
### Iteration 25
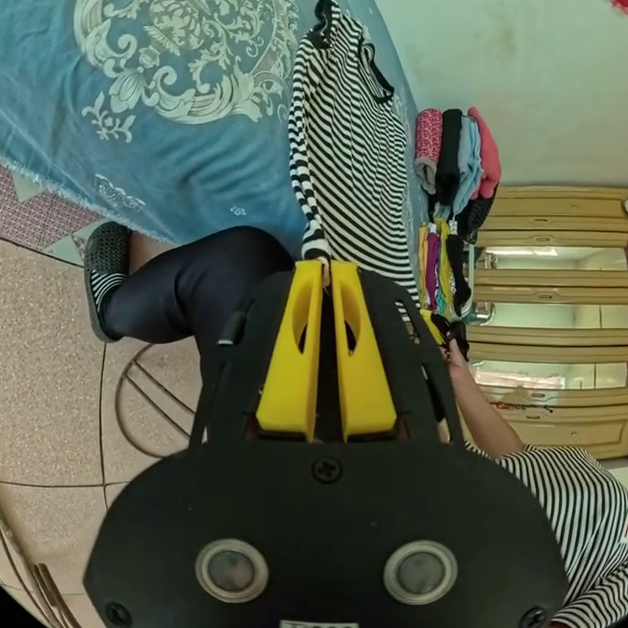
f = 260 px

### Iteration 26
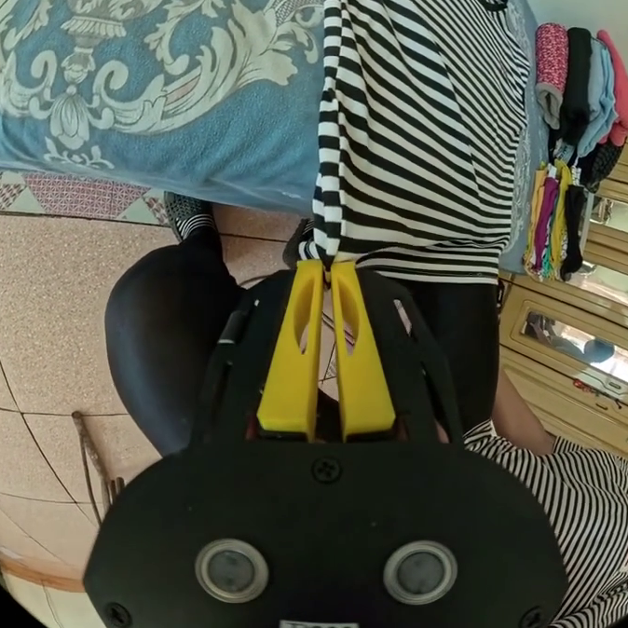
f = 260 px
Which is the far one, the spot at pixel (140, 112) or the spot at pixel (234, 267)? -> the spot at pixel (234, 267)
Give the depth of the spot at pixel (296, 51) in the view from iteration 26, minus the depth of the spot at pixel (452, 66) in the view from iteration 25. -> -54.2 centimeters
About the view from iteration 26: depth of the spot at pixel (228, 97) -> around 11.2 centimeters
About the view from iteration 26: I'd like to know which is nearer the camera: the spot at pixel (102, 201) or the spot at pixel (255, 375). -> the spot at pixel (255, 375)
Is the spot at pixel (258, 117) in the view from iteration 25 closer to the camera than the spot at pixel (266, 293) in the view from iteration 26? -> no
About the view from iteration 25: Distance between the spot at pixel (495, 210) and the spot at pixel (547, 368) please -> around 105.6 centimeters
